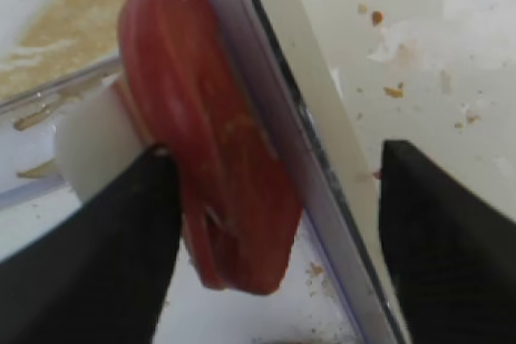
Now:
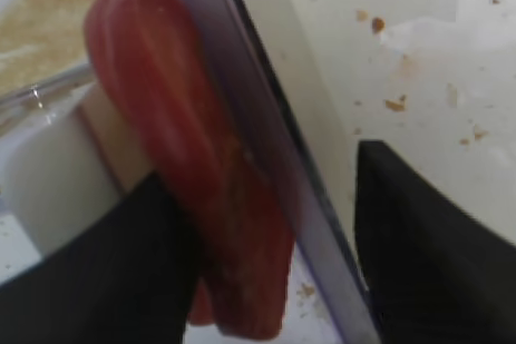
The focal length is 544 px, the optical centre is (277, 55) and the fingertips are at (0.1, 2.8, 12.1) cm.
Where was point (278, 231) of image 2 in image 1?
[282, 200]
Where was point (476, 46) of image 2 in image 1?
[466, 35]
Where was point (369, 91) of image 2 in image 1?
[370, 79]
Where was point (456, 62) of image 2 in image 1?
[448, 51]
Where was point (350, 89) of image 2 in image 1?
[352, 77]
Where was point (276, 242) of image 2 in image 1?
[280, 210]
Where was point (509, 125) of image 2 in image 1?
[499, 110]
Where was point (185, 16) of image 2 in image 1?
[207, 5]
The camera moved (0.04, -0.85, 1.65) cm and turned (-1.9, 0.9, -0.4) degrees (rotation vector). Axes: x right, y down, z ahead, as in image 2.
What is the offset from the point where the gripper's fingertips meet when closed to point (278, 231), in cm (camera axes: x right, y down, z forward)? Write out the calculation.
Same point in image 1: (282, 200)
Lens distortion: small
With the camera's turn undone = (282, 200) rotated by (1.9, -0.9, 0.4) degrees = (273, 181)
Disparity in y = 181 - 231 = -50 px
Pixels from centre = 181 - 55 = 126 px
Depth = (focal length * move down - pixels from centre * move ahead) / disparity = (544 * (-0.85) - 126 * 1.65) / (-50) = (-462.4 - 207.9) / (-50) = -670.3 / (-50) = 13.4 cm
Right of the camera = (x - centre x) * depth / focal length = (278 - 277) * 13.4 / 544 = 0.0 cm
Down from the camera = (y - centre y) * depth / focal length = (231 - 55) * 13.4 / 544 = 4.3 cm
From the fingertips = (right, down, depth) - fingertips = (0.0, 4.3, 13.4) - (0.1, 2.8, 12.1) = (-0.1, 1.5, 1.3) cm
Is that point where the fingertips would close? no
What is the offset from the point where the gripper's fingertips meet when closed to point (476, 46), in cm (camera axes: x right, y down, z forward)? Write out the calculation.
Same point in image 1: (466, 35)
Lens distortion: small
With the camera's turn undone = (466, 35) rotated by (1.9, -0.9, 0.4) degrees = (457, 18)
Disparity in y = 18 - 46 = -28 px
Pixels from centre = 18 - 55 = -37 px
Depth = (focal length * move down - pixels from centre * move ahead) / disparity = (544 * (-0.85) - (-37) * 1.65) / (-28) = (-462.4 - (-61.05)) / (-28) = -401.35 / (-28) = 14.3 cm
Right of the camera = (x - centre x) * depth / focal length = (476 - 277) * 14.3 / 544 = 5.2 cm
Down from the camera = (y - centre y) * depth / focal length = (46 - 55) * 14.3 / 544 = -0.2 cm
From the fingertips = (right, down, depth) - fingertips = (5.2, -0.2, 14.3) - (0.1, 2.8, 12.1) = (5.1, -3.0, 2.2) cm
Is that point where the fingertips would close? no
